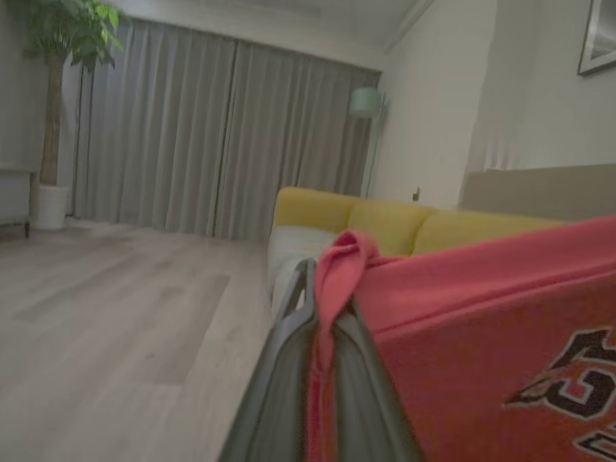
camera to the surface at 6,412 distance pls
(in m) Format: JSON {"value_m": 0.703}
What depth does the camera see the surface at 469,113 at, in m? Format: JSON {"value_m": 1.697}
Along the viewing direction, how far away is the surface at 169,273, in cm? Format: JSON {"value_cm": 195.4}
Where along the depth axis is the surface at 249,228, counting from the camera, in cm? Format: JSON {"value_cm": 341.4}
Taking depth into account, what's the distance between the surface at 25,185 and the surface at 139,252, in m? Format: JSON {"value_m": 0.827}
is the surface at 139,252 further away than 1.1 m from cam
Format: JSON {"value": true}
